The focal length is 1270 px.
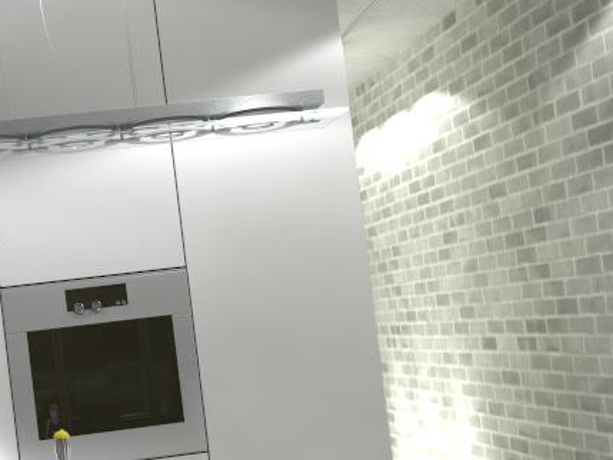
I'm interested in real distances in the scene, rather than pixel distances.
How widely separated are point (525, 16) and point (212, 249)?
2118 millimetres

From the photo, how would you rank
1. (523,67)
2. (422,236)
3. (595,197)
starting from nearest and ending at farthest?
1. (595,197)
2. (523,67)
3. (422,236)

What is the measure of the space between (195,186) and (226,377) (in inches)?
28.8

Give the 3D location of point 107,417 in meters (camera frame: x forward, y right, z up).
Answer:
(4.64, -0.74, -0.70)

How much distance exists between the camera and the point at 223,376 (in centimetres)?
474

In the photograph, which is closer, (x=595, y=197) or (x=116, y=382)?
(x=116, y=382)

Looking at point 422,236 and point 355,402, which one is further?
point 422,236

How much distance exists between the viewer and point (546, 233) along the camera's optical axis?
19.8 ft

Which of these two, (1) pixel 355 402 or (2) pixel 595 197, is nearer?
(1) pixel 355 402

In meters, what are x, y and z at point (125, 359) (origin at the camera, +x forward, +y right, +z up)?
(4.67, -0.68, -0.48)

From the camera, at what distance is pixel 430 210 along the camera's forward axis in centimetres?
764

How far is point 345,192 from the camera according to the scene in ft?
16.1

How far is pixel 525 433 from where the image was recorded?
653 cm

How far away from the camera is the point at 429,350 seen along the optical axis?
7945mm

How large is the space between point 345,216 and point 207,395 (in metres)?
0.86

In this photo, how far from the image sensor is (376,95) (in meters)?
8.50

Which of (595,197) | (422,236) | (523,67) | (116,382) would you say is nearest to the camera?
(116,382)

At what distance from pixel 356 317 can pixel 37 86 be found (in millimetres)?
1488

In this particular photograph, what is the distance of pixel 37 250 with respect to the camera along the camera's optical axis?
464cm

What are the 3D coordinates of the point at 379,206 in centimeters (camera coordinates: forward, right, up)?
(870, 49, 16)

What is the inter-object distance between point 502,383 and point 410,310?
1.54 m

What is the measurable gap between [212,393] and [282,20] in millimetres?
1447

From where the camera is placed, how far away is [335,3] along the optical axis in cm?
496
